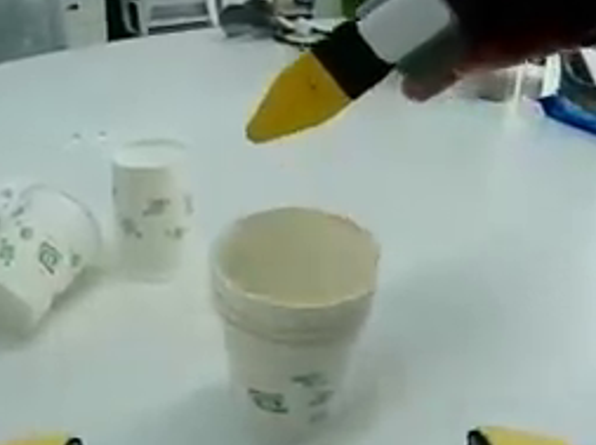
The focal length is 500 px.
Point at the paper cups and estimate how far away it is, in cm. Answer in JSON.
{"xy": [293, 311], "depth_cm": 19.1}
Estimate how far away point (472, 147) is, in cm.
59.9
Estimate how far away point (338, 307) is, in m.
0.193
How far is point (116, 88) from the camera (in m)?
0.769
